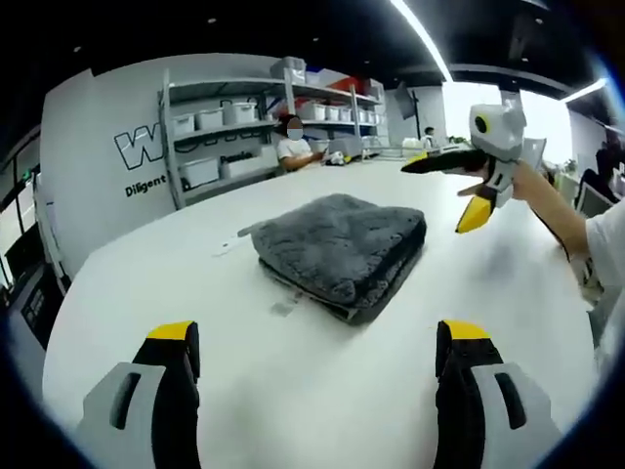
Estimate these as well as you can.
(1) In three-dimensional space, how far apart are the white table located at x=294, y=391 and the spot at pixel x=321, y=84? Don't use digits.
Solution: Fifteen feet.
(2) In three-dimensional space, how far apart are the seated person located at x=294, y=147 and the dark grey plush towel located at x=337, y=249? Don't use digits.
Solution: Seven feet.
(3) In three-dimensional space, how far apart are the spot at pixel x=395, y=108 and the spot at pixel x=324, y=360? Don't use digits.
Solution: Twenty-one feet.
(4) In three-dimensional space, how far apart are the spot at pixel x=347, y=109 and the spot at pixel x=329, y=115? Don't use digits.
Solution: Two feet.
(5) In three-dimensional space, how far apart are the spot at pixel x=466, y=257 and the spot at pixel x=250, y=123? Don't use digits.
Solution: Seven feet.
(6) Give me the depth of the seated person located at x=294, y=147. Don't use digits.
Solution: Seven feet.
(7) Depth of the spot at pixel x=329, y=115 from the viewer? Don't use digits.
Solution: Nine feet.
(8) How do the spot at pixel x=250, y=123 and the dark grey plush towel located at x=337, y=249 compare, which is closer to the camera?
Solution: The dark grey plush towel located at x=337, y=249.
